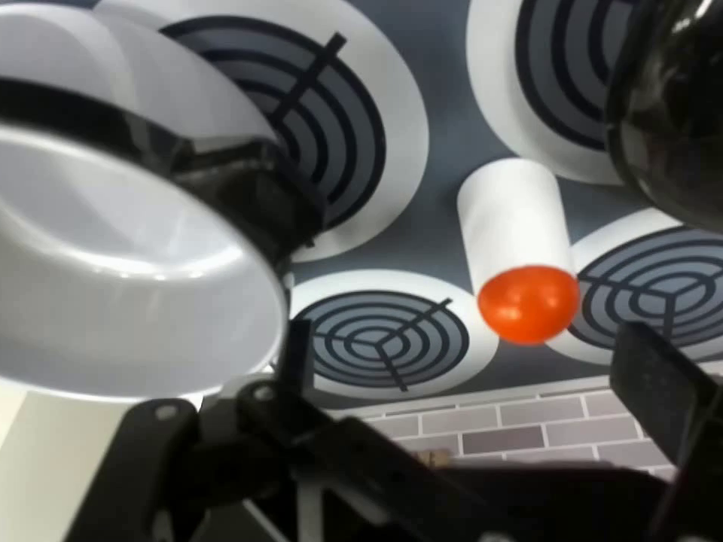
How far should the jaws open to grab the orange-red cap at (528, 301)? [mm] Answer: That'd be about 29 millimeters.
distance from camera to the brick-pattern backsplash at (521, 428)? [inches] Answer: Roughly 11.7 inches from the viewpoint.
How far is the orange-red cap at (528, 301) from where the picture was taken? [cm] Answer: The depth is 15.9 centimeters.
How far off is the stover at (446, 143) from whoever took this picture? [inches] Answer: Close to 7.1 inches.
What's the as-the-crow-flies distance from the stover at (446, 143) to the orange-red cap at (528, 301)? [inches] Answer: They're about 2.3 inches apart.
